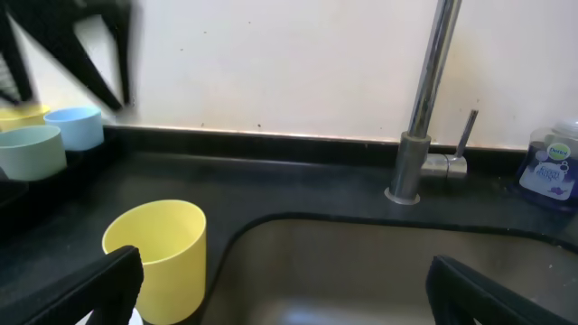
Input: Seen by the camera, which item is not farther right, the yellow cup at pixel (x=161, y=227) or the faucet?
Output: The yellow cup.
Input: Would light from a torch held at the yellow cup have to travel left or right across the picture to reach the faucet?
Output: Right.
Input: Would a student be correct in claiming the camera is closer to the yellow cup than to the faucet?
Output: Yes.
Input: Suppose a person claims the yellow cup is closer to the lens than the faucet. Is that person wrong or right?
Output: Right.
